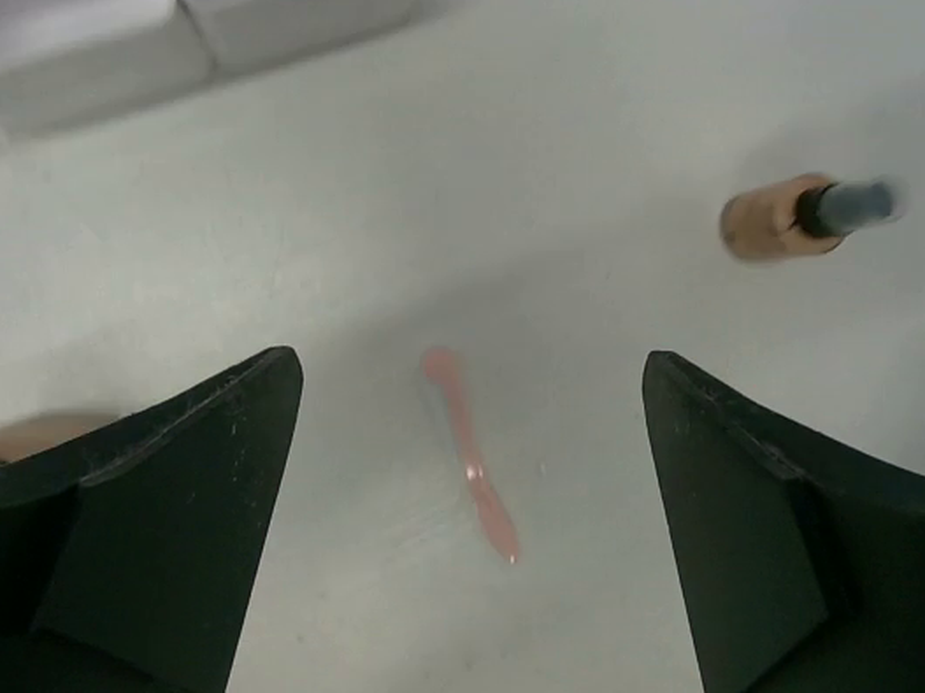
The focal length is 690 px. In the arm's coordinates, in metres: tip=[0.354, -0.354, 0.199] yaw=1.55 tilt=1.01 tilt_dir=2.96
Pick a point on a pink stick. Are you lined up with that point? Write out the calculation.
Pink stick: pixel (471, 458)
Where the gripper would land, going straight down: (394, 358)
Offset right in the image ≈ 0.038 m
Offset up in the image ≈ -0.048 m
Image right, in the arm's axes = (cos(yaw), sin(yaw)) = (cos(1.55), sin(1.55)) = (0.021, 1.000)
Image up, in the arm's axes = (-sin(yaw), cos(yaw)) = (-1.000, 0.021)
Move = offset right · image right + offset up · image up = 0.038 · (0.021, 1.000) + (-0.048) · (-1.000, 0.021) = (0.049, 0.037) m
Goal = tip + move = (0.354, -0.354) + (0.049, 0.037) = (0.403, -0.317) m
Distance to move = √(0.049² + 0.037²) = 0.061 m
Lined up (within 0.02 m)? 0.061 ≥ 0.02, so no
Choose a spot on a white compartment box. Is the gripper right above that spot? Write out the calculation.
White compartment box: pixel (293, 9)
Where the gripper would land, going straight down: (394, 358)
Offset right in the image ≈ -0.048 m
Offset up in the image ≈ 0.141 m
Image right, in the arm's axes = (cos(yaw), sin(yaw)) = (cos(1.55), sin(1.55)) = (0.021, 1.000)
Image up, in the arm's axes = (-sin(yaw), cos(yaw)) = (-1.000, 0.021)
Move = offset right · image right + offset up · image up = -0.048 · (0.021, 1.000) + 0.141 · (-1.000, 0.021) = (-0.142, -0.045) m
Goal = tip + move = (0.354, -0.354) + (-0.142, -0.045) = (0.212, -0.399) m
Distance to move = √((-0.142)² + (-0.045)²) = 0.149 m
Lined up (within 0.02 m)? 0.149 ≥ 0.02, so no
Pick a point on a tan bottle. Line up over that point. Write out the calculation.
Tan bottle: pixel (766, 220)
Where the gripper would land, going straight down: (394, 358)
Offset right in the image ≈ 0.164 m
Offset up in the image ≈ 0.063 m
Image right, in the arm's axes = (cos(yaw), sin(yaw)) = (cos(1.55), sin(1.55)) = (0.021, 1.000)
Image up, in the arm's axes = (-sin(yaw), cos(yaw)) = (-1.000, 0.021)
Move = offset right · image right + offset up · image up = 0.164 · (0.021, 1.000) + 0.063 · (-1.000, 0.021) = (-0.060, 0.165) m
Goal = tip + move = (0.354, -0.354) + (-0.060, 0.165) = (0.294, -0.189) m
Distance to move = √((-0.060)² + 0.165²) = 0.176 m
Lined up to begin with (within 0.02 m)? 0.176 ≥ 0.02, so no
